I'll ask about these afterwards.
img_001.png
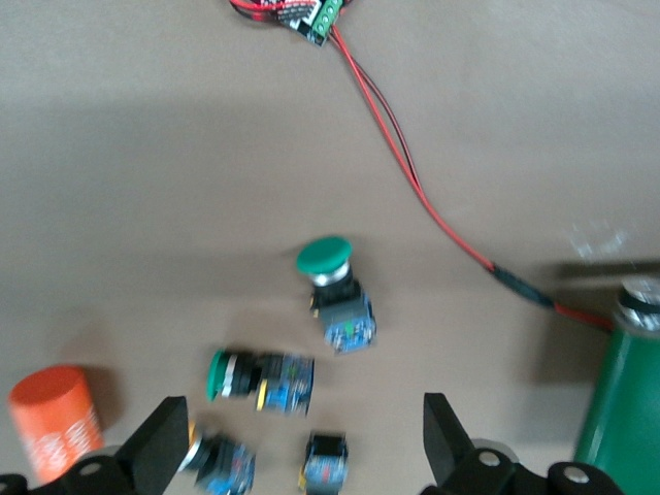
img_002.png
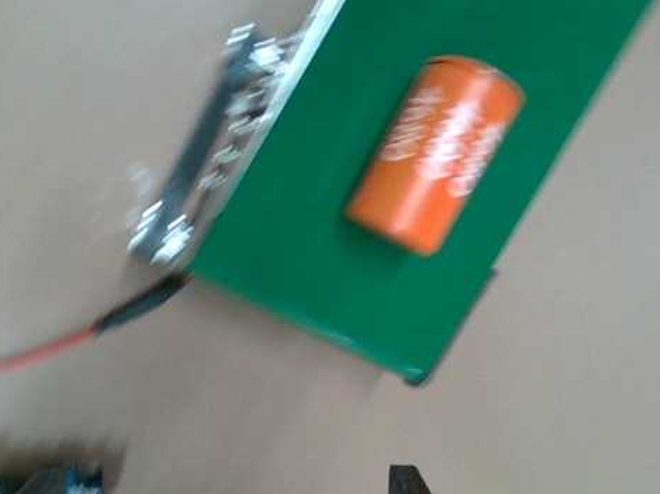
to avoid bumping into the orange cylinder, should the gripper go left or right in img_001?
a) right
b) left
a
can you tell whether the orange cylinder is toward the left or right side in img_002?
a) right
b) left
a
